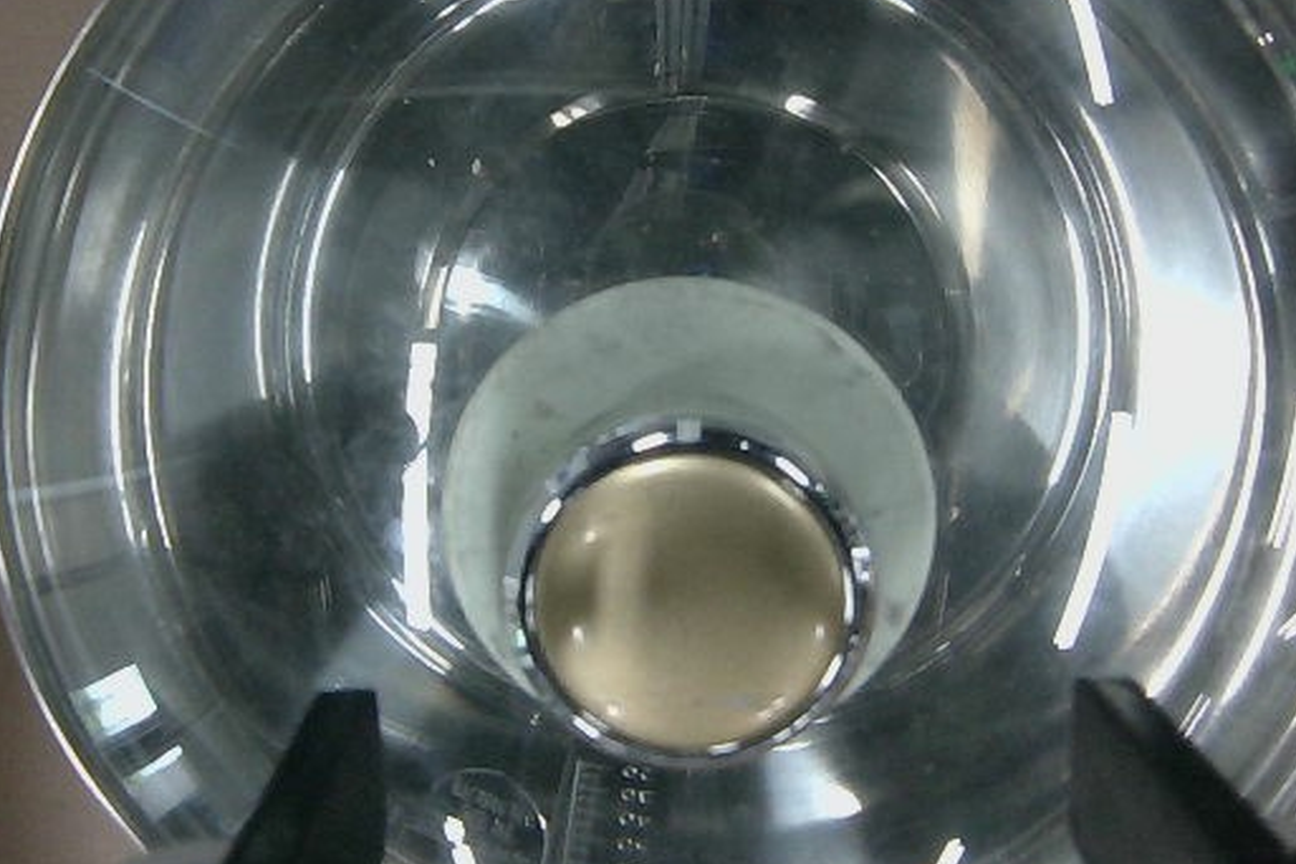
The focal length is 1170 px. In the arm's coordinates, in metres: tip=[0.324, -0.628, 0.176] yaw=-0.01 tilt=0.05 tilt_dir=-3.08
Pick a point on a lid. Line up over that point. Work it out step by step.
Lid: pixel (746, 112)
Going straight down, the gripper lands at: (720, 718)
Offset right in the picture ≈ 0.010 m
Offset up in the picture ≈ 0.089 m
Picture right, in the arm's axes = (cos(yaw), sin(yaw)) = (cos(-0.01), sin(-0.01)) = (1.000, -0.010)
Picture up, in the arm's axes = (-sin(yaw), cos(yaw)) = (0.010, 1.000)
Move = offset right * picture right + offset up * picture up = 0.010 * (1.000, -0.010) + 0.089 * (0.010, 1.000) = (0.011, 0.089) m
Target = tip + move = (0.324, -0.628) + (0.011, 0.089) = (0.335, -0.539) m
Distance to move = sqrt(0.011^2 + 0.089^2) = 0.090 m
Lined up already (within 0.02 m)? 0.090 >= 0.02, so no
